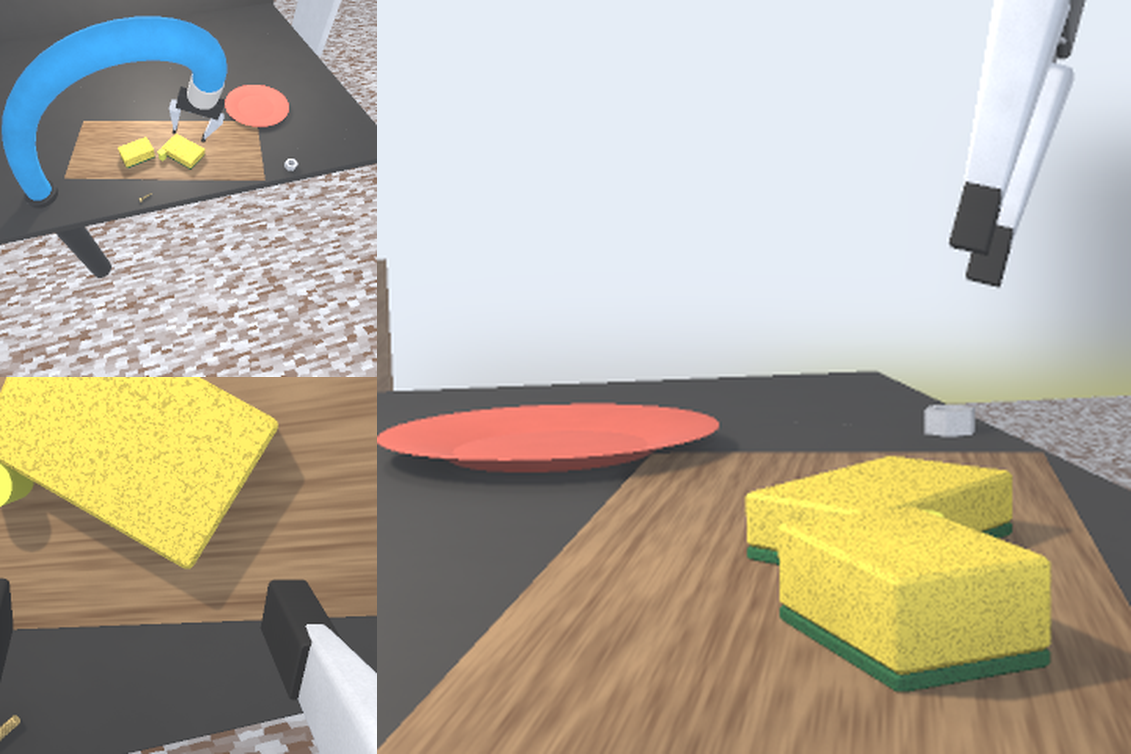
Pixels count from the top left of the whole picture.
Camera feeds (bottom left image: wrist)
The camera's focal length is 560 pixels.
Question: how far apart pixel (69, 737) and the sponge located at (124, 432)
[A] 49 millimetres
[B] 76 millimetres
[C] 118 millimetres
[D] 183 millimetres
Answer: D

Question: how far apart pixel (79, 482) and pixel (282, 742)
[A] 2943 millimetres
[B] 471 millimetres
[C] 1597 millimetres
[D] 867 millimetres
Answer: D

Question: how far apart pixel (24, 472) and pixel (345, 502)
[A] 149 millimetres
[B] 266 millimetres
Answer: A

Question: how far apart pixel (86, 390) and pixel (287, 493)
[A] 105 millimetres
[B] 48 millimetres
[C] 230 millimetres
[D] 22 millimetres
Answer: A

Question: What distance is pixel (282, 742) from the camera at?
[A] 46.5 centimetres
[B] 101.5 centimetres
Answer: B

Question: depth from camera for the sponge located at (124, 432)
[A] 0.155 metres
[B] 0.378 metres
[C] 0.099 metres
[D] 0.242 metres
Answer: D

